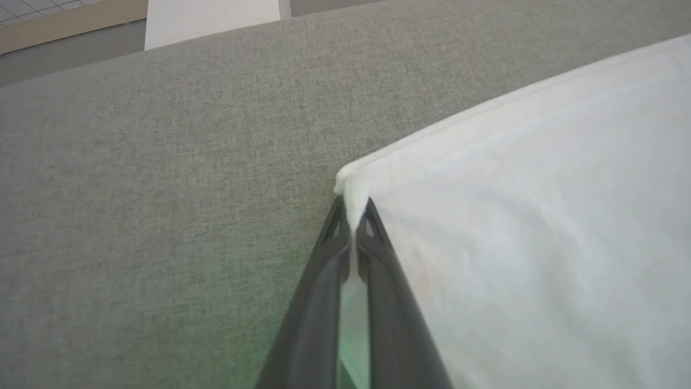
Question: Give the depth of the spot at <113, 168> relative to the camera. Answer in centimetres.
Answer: 11.5 cm, roughly.

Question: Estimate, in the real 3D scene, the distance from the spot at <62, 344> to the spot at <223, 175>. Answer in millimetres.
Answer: 91 mm or so.

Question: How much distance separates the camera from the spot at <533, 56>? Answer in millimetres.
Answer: Roughly 119 mm from the viewpoint.

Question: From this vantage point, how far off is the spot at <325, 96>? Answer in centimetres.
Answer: The depth is 11.8 cm.

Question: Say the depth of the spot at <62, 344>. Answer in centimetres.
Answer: 9.6 cm.

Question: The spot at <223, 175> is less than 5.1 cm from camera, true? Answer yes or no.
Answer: no

